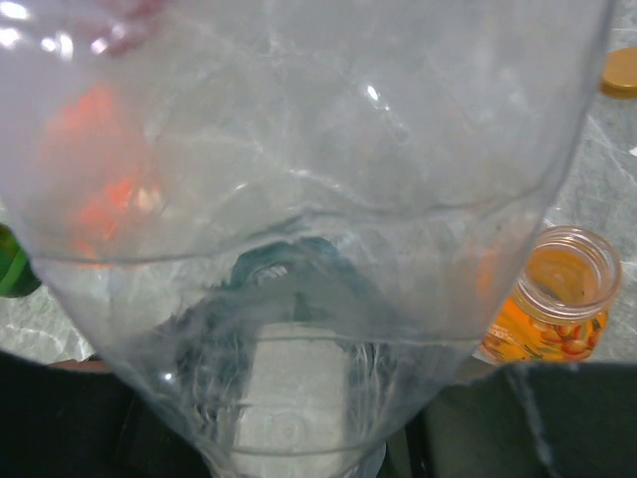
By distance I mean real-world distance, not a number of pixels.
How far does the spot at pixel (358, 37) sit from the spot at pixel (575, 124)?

27.6 centimetres.

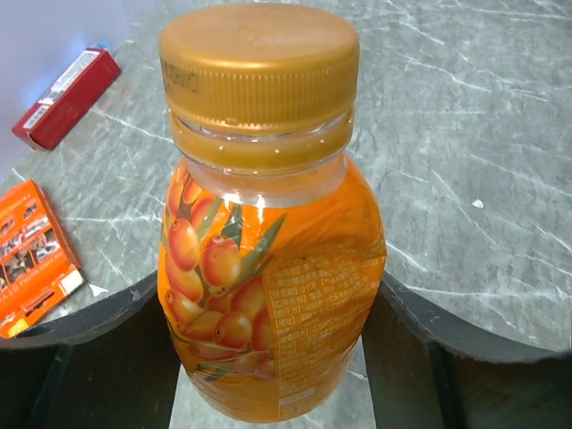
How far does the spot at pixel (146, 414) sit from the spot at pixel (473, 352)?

8.2 centimetres.

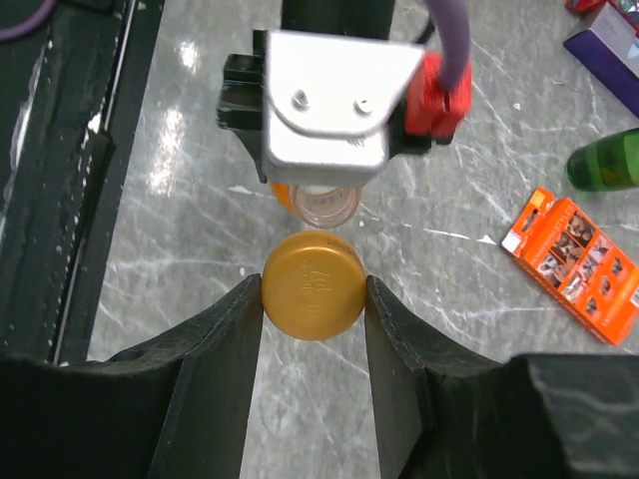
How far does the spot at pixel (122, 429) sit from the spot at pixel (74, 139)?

43.5 centimetres.

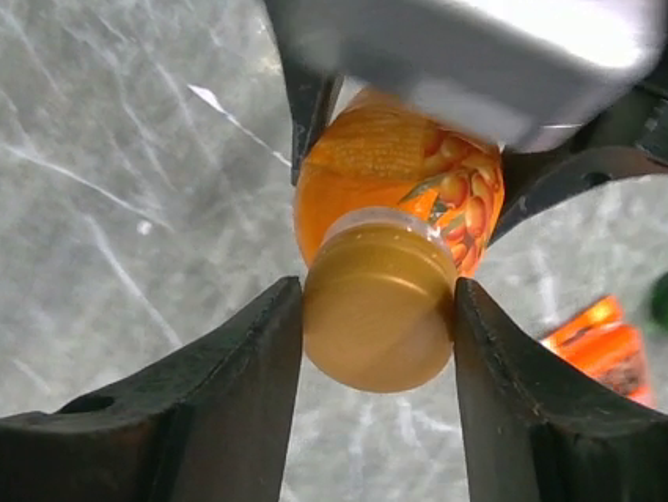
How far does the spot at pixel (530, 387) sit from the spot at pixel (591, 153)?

9.2 centimetres.

